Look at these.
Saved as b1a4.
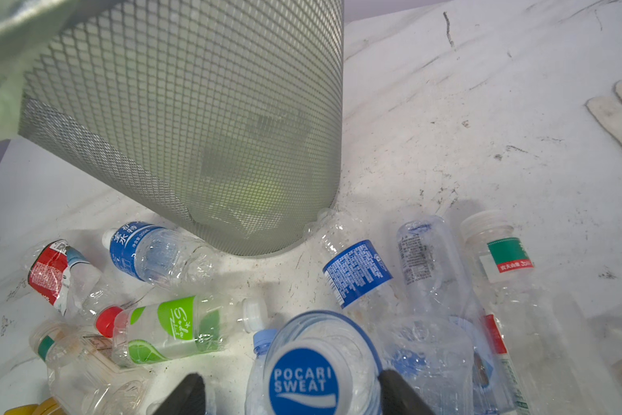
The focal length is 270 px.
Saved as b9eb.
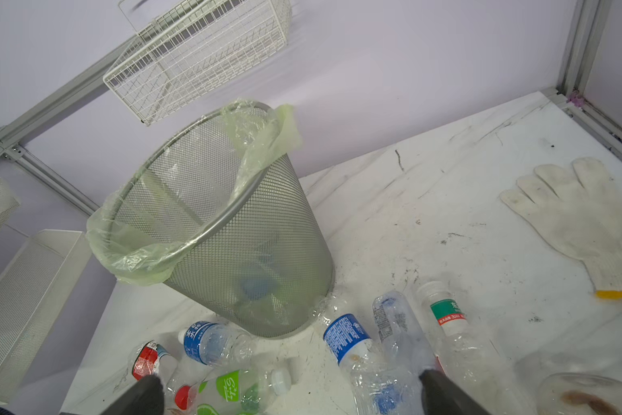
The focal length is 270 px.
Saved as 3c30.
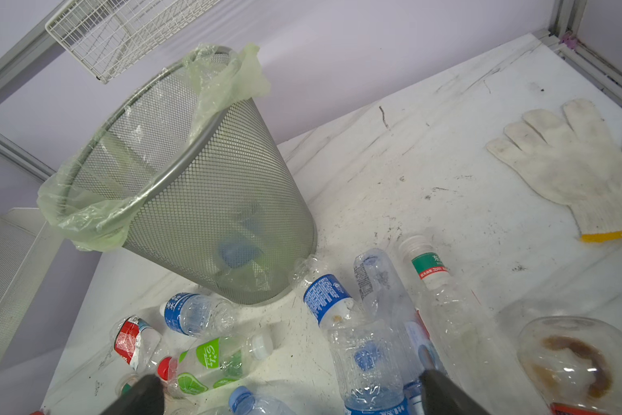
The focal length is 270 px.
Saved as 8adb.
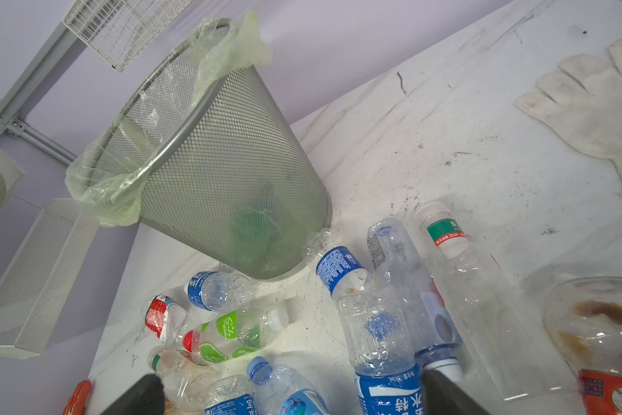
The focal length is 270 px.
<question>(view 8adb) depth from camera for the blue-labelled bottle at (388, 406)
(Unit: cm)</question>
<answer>24.4</answer>
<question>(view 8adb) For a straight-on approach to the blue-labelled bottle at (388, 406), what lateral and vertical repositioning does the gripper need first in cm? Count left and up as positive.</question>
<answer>-9.1, -15.5</answer>
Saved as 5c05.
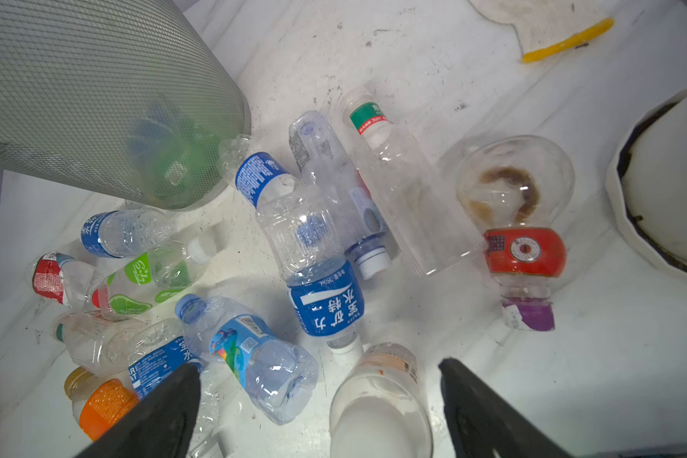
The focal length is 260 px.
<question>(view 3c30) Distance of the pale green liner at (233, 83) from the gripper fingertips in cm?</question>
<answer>23.9</answer>
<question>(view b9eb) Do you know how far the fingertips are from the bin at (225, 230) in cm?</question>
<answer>19.2</answer>
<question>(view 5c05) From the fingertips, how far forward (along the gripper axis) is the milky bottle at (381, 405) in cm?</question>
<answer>1.9</answer>
